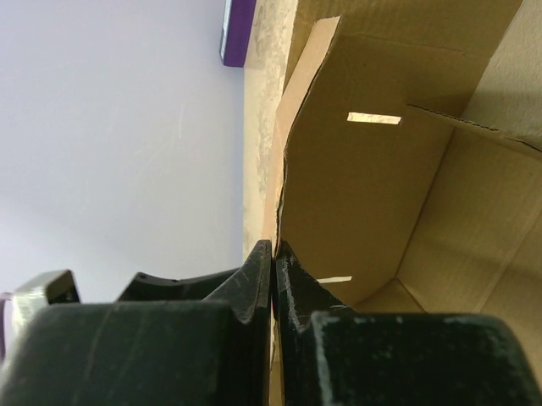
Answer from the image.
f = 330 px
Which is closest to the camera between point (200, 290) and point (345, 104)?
point (345, 104)
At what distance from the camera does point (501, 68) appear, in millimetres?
153 mm
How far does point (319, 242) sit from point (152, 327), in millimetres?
171 mm
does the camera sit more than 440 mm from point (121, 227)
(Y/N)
Y
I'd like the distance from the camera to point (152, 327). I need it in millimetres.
33 mm
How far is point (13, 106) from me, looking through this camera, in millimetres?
541 mm
